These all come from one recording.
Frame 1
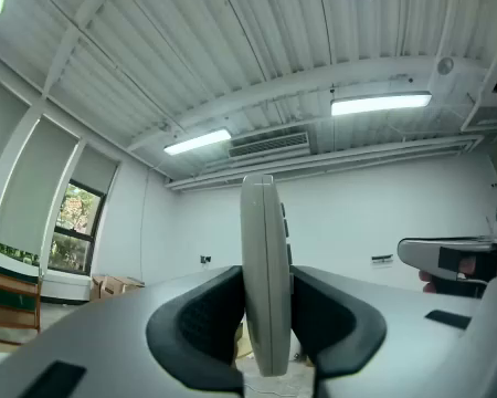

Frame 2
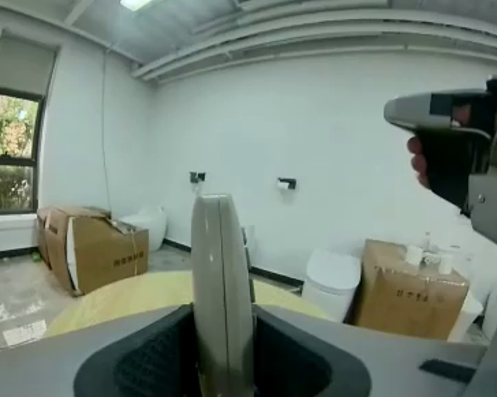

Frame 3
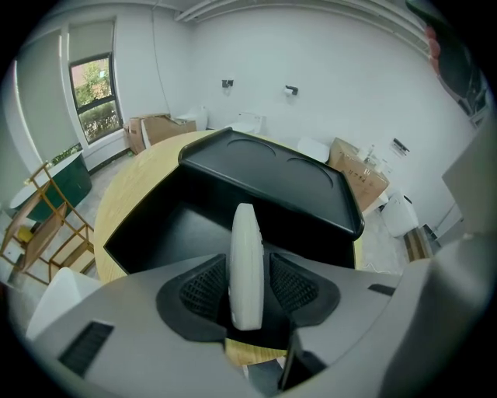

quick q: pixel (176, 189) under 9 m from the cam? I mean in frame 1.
Yes.
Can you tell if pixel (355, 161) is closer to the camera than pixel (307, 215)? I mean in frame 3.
No.
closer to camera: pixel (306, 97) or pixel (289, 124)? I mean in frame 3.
Pixel (306, 97).
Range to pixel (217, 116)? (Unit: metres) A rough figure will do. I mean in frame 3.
2.5 m.
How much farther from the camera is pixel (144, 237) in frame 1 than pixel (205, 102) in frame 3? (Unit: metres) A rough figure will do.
1.4 m.
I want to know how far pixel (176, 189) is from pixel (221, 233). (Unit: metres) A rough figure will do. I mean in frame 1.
1.9 m.
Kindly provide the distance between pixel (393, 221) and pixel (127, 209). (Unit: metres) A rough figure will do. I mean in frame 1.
5.4 m.
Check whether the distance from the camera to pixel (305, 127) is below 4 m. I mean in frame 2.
Yes.
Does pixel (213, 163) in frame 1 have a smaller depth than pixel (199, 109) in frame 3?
No.
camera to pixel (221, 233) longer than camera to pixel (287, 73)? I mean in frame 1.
Yes.
